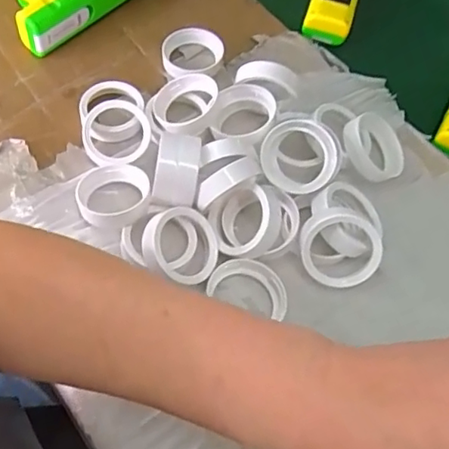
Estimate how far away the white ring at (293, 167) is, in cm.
41.7
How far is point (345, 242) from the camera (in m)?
0.380
